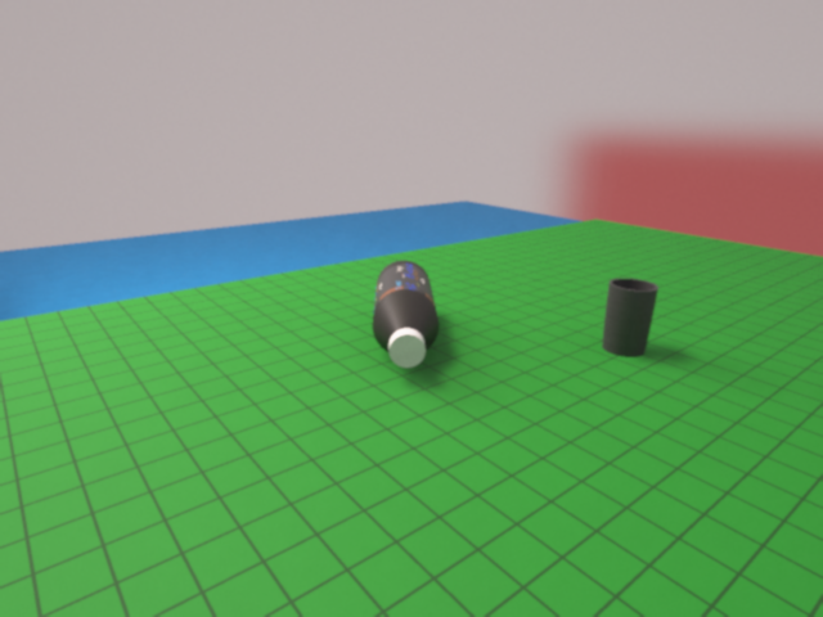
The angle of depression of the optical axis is 19 deg.
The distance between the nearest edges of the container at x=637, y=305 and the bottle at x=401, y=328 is 16.4 cm.
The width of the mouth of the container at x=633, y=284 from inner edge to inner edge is 3.8 cm.
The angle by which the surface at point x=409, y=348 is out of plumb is 0 deg.
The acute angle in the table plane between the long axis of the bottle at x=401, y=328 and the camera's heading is 2 deg.
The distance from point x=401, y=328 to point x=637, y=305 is 21.9 cm.
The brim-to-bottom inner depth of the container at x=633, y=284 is 6.2 cm.
